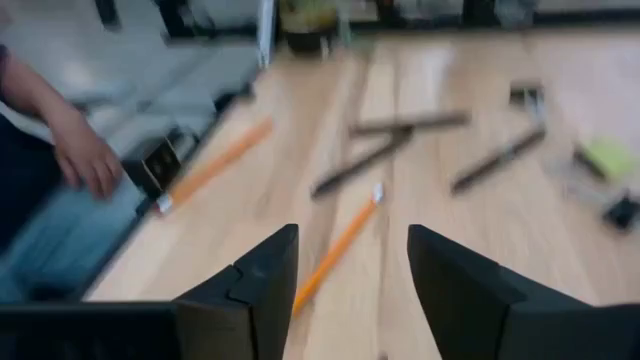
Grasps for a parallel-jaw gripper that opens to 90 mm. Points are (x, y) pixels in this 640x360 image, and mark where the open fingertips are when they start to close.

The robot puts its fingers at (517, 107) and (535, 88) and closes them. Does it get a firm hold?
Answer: Yes

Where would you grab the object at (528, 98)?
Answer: [[501, 95], [549, 97]]

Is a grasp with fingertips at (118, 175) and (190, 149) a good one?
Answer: Yes

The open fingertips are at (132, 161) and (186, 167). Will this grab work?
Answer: Yes

